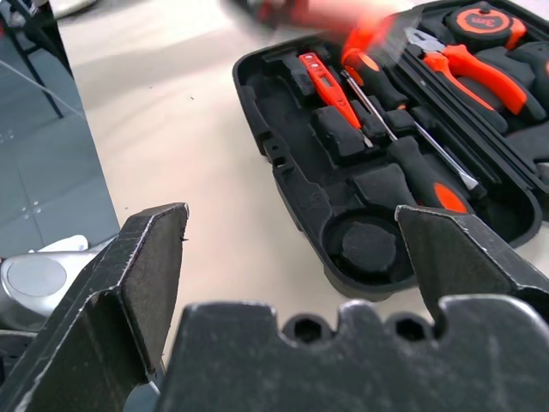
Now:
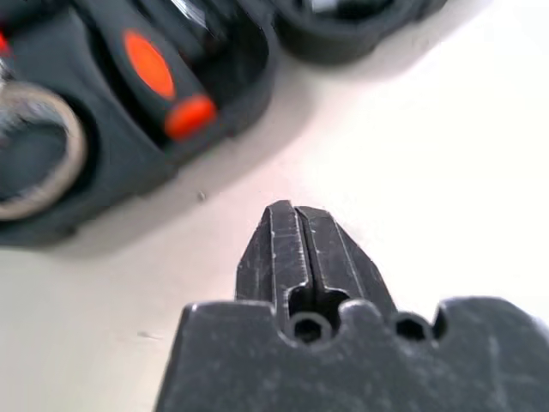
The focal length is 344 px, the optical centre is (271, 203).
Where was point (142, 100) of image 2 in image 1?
hidden
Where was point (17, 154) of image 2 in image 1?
[358, 239]
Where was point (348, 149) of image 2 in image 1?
out of view
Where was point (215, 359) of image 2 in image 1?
on the gripper
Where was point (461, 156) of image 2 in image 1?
out of view
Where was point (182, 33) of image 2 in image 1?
[462, 186]
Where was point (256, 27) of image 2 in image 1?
[521, 194]
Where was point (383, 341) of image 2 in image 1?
on the gripper
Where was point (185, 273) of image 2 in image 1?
hidden
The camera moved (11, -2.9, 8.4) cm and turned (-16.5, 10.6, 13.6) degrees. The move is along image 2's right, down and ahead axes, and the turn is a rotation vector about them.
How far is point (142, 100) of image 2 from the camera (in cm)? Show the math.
Match in image 1: hidden, so can't triangulate
Depth by eye ≈ 13.5 cm
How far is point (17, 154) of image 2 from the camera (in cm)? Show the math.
Match in image 1: (358, 239)
Lens distortion: small
With the camera's turn undone = (358, 239) rotated by (16.5, -10.6, -13.6) degrees = (288, 126)
Parallax in x = 288 - 17 = 271 px
Pixels from centre = 288 - 271 = 17 px
Depth = (focal length * move right - pixels from centre * move ahead) / parallax = (344 * 11 - 17 * 8.4) / 271 = (3784 - 142.8) / 271 = 3641.2 / 271 = 13.4 cm
